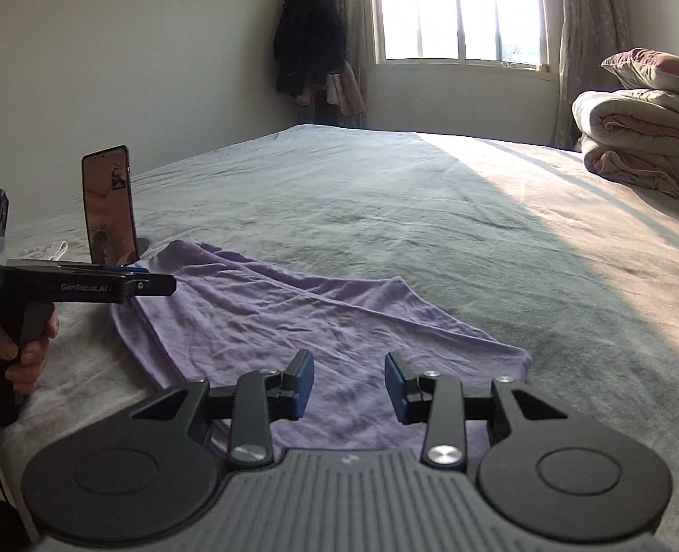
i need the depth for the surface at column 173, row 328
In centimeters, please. 24.2
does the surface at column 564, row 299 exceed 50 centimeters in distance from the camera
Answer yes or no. no
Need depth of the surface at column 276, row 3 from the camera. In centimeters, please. 197.3
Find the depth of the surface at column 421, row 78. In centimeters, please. 219.1
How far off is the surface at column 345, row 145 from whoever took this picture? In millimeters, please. 1120
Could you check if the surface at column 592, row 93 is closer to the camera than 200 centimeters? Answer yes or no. yes
